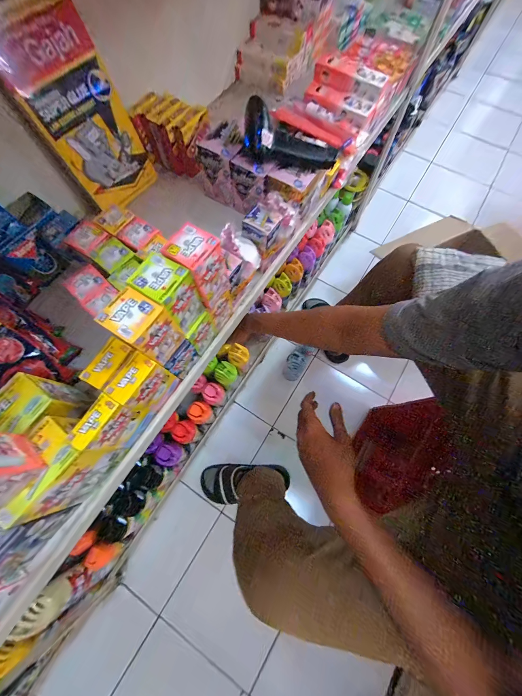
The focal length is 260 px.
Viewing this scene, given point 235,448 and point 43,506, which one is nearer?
point 43,506

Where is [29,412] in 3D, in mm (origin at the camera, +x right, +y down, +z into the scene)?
(-271, 76, 303)

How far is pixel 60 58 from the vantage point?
1.231 feet

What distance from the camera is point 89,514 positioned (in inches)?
16.28

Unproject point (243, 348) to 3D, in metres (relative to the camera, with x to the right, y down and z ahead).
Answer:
(-0.051, 0.002, 0.764)

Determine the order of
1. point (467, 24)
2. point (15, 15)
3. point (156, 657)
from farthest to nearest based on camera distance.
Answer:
point (467, 24), point (156, 657), point (15, 15)

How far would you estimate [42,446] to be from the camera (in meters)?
0.293

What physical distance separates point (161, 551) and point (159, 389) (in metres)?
0.948

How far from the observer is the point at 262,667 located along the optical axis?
74.8 cm

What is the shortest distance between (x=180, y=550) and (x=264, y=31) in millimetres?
1648

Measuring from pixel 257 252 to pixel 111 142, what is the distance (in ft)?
1.130

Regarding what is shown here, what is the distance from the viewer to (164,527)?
1.072 meters

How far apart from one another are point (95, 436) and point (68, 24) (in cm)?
56.2

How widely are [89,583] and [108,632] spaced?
48.3cm

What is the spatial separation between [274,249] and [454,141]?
1.444 meters

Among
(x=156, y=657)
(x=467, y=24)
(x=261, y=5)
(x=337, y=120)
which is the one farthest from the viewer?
(x=467, y=24)

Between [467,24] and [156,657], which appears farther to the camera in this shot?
[467,24]

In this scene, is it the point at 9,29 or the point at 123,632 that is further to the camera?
the point at 123,632

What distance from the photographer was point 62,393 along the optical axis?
0.357 m

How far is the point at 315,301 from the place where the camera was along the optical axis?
101.6cm

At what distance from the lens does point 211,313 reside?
39.1 centimetres

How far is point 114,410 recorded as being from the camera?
29.8 centimetres

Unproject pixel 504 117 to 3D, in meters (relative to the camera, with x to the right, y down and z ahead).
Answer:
(1.263, -1.194, 1.343)
